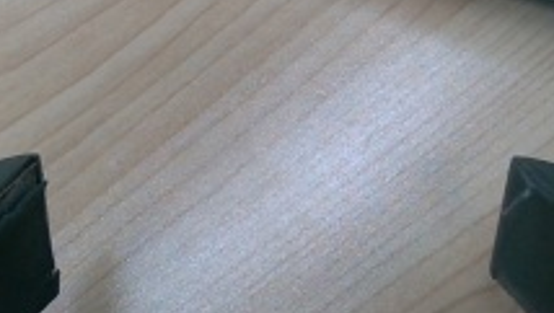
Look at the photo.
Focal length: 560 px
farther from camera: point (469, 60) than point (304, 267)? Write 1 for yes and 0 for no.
1
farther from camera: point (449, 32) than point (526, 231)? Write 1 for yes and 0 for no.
1
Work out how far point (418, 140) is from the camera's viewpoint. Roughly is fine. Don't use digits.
one hundred twenty-nine millimetres
